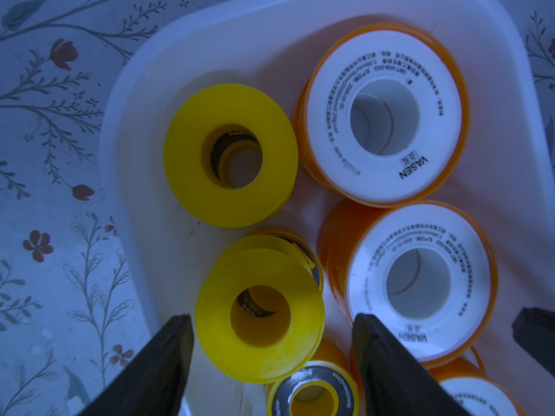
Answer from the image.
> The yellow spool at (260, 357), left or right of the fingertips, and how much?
0.8 centimeters left.
